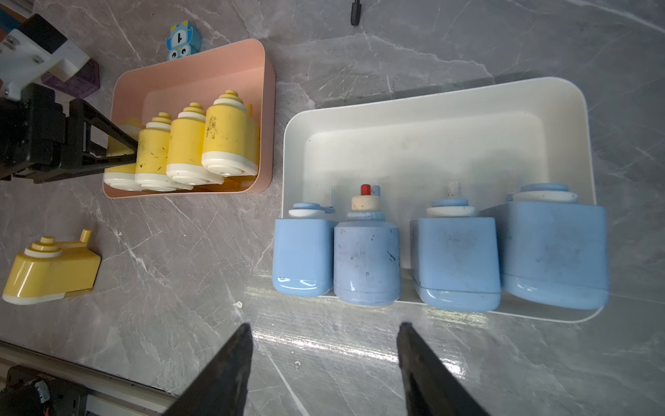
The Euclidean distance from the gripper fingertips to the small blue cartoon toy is 45.0 cm.
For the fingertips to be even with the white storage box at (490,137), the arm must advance 18.2 cm.
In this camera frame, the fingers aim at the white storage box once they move up.
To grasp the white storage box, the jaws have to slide right.
